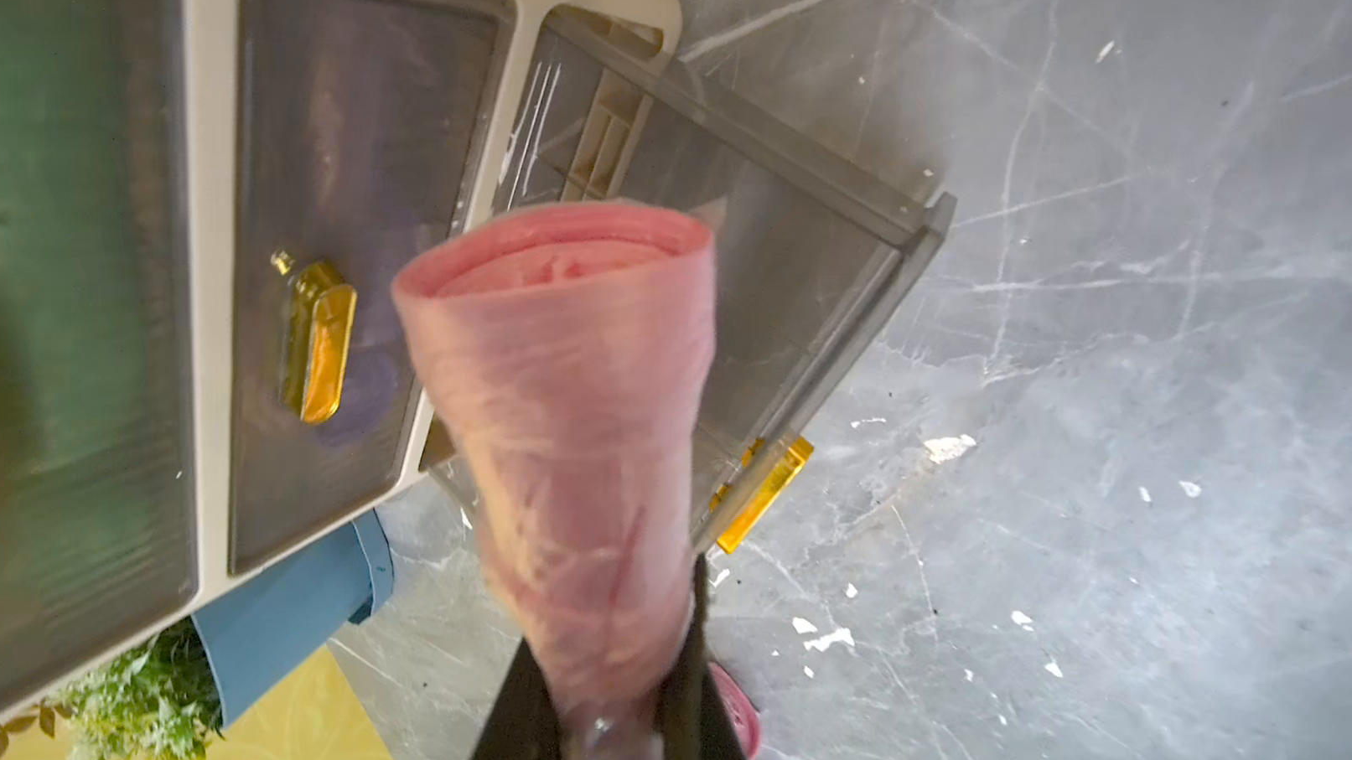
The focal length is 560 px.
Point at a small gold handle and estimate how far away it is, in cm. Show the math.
Position in the image: (321, 293)
Edges: (286, 339), (349, 344)
Span in the image = √((349 − 286)² + (344 − 339)²) = 63 px
Physical span ≈ 1.7 cm
Distance from the camera = focal length × physical span ÷ span in the image = 560 × 1.7 ÷ 63 = 15.1 cm
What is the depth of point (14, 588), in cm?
13.9
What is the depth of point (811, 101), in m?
0.194
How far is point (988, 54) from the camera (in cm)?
16.3
